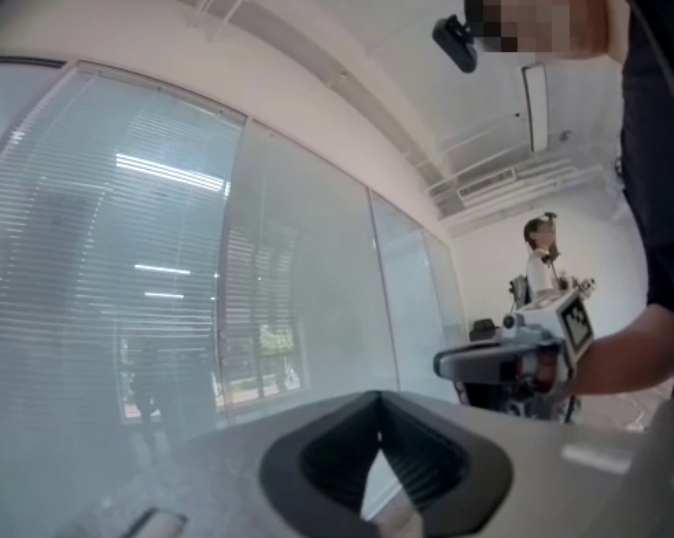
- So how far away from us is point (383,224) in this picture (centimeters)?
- about 166.3 cm
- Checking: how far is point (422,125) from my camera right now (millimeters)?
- about 2092 mm
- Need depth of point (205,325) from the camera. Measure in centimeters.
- about 64.5 cm
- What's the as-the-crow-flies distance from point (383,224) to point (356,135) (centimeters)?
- about 94.9 cm
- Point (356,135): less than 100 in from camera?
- yep
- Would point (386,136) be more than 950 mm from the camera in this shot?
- yep
